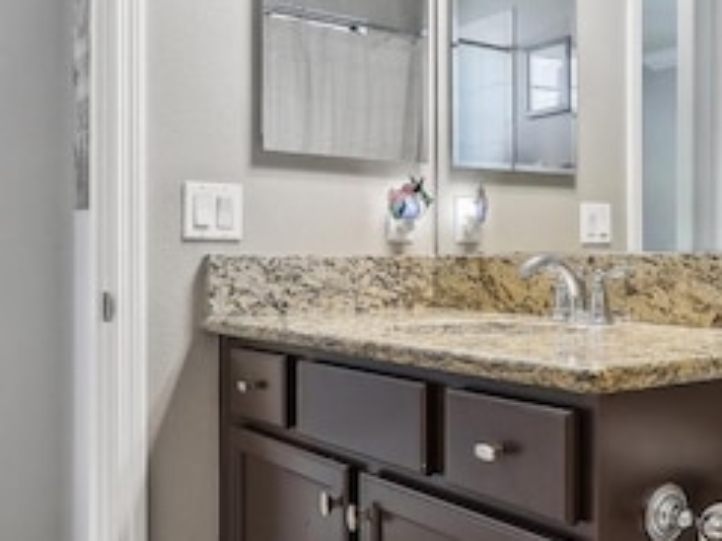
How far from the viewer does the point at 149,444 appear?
1.89 metres

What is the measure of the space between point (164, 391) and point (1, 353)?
1.04 metres

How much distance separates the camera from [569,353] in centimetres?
116

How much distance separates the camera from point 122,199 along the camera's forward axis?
1.83 m

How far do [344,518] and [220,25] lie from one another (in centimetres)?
102

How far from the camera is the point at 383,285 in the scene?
6.79 feet

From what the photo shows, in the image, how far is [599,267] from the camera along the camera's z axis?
1742mm

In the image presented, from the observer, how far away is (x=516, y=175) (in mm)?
2030

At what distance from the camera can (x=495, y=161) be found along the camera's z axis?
2.08 m

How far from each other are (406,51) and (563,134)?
1.44 feet

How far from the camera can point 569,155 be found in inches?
74.9

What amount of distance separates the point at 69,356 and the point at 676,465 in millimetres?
2036

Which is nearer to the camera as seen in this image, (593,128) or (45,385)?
(593,128)

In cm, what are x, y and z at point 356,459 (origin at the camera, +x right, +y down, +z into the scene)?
(0, 30, 148)

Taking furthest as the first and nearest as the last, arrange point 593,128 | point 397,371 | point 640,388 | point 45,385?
point 45,385 → point 593,128 → point 397,371 → point 640,388

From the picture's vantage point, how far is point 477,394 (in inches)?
46.9

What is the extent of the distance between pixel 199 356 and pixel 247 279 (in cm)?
17

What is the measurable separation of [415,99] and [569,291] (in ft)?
2.23

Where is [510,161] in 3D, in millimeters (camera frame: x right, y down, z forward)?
(339, -246, 2044)

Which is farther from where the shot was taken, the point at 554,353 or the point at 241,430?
the point at 241,430

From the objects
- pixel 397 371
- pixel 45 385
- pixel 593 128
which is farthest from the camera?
pixel 45 385

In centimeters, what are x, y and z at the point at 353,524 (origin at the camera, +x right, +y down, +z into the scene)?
(0, 39, 147)

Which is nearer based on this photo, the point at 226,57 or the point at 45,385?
the point at 226,57
